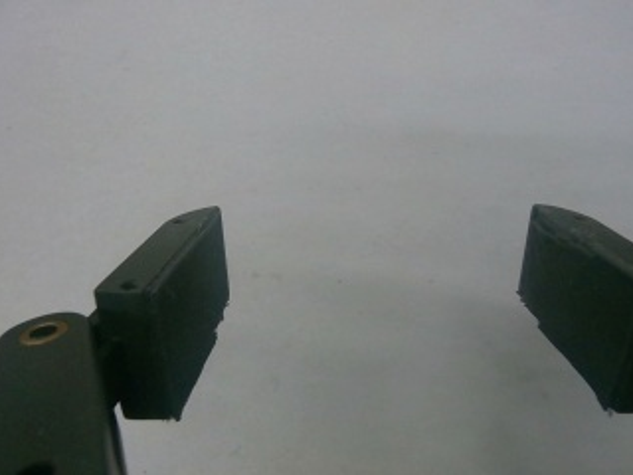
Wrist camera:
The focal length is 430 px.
(1) Tell me how much more distant the spot at (46,163) is than the spot at (529,424). [mm] A rough figure will do.
Solution: 82 millimetres.
(2) How far away from the viewer does the spot at (503,20) sit? [mm] A rough figure will do.
Solution: 176 millimetres.
(3) What's the depth of the spot at (309,173) in this frame? [mm] A rough figure will do.
Solution: 159 millimetres.
(4) Could you check which is nearer to the camera, the spot at (271,101) or the spot at (412,420)?
Solution: The spot at (412,420).
(5) How far back from the lens is the spot at (570,416)? [mm] A rough figure will do.
Solution: 106 millimetres.
